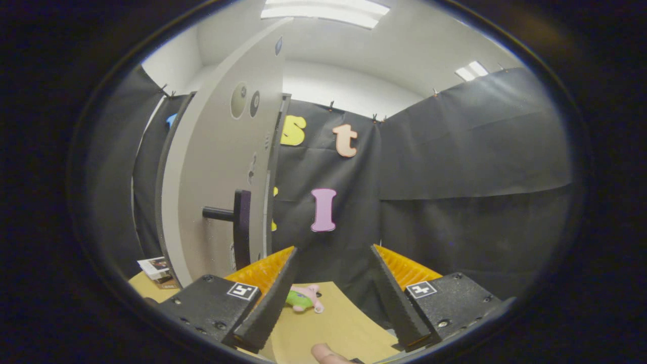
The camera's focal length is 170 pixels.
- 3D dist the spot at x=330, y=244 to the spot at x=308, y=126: 865 millimeters.
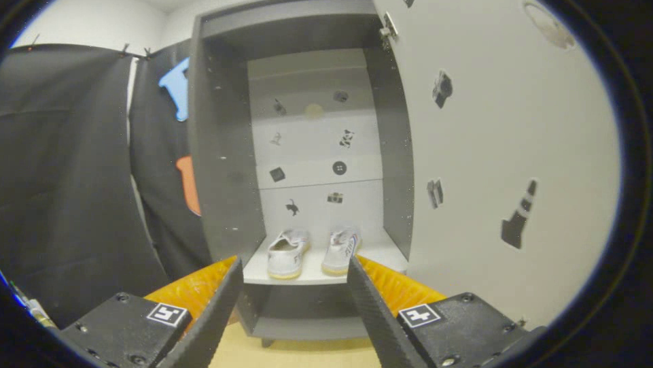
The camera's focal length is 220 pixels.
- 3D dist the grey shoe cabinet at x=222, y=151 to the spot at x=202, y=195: 124 millimeters.
